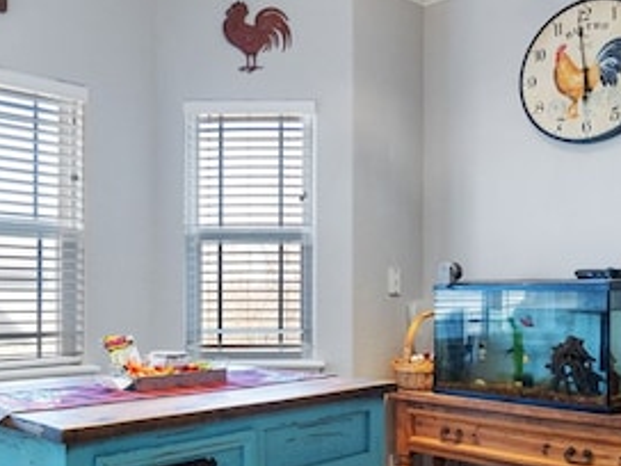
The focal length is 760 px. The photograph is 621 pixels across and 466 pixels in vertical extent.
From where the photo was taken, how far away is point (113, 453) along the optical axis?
150 cm

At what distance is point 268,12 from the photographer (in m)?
3.44

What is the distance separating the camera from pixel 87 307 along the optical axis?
307 cm

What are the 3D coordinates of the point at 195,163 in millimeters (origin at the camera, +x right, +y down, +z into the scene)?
(-517, -301, 3393)

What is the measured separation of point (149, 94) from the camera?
11.0 ft

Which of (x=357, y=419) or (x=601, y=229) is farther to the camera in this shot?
(x=601, y=229)

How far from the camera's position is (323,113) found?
3.44 meters

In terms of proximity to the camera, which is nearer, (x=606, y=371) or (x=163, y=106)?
(x=606, y=371)

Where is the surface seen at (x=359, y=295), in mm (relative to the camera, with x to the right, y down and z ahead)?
(216, 291, 3430)

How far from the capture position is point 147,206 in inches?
131

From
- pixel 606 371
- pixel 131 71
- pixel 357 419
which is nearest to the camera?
pixel 357 419

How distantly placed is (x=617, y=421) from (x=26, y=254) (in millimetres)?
2266

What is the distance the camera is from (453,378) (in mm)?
3214

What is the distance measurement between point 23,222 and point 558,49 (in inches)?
91.0

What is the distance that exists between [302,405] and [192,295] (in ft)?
5.08

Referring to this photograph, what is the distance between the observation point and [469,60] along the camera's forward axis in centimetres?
369

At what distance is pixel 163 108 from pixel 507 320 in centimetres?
173

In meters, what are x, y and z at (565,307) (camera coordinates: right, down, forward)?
(0.95, 0.29, 2.91)

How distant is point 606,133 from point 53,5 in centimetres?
226

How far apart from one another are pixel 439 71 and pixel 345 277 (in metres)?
1.15

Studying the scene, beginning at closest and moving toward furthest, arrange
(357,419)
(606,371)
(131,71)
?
(357,419)
(606,371)
(131,71)

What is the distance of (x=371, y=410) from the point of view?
209cm

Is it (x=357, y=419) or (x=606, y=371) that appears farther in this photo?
(x=606, y=371)
